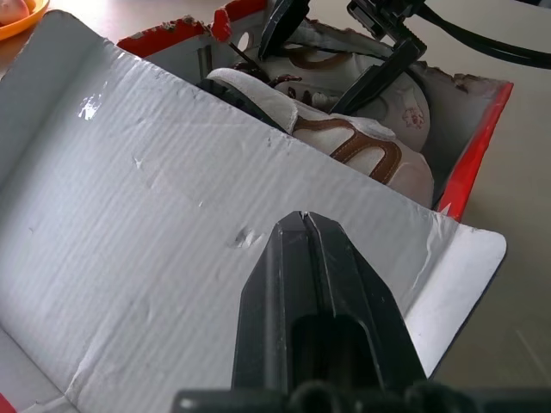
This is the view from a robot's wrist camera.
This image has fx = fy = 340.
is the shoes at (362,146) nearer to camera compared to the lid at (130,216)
no
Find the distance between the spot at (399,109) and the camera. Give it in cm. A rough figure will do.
22 cm
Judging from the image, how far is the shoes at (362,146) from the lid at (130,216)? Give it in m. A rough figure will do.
0.12 m
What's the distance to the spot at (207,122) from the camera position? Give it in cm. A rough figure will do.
15 cm
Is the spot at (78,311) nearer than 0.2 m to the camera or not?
yes
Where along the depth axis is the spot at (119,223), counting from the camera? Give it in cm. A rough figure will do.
14 cm
